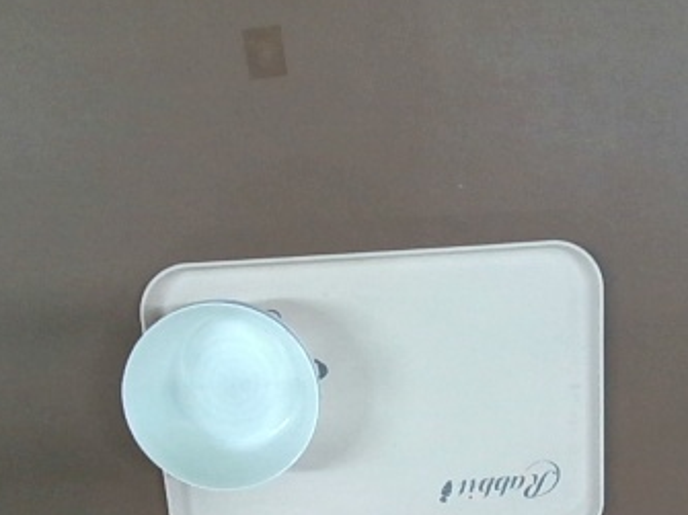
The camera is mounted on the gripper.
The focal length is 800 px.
The light blue cup at (218,384) has a depth from the camera of 52.3 centimetres.
The true width of the light blue cup at (218,384) is 11.9 centimetres.
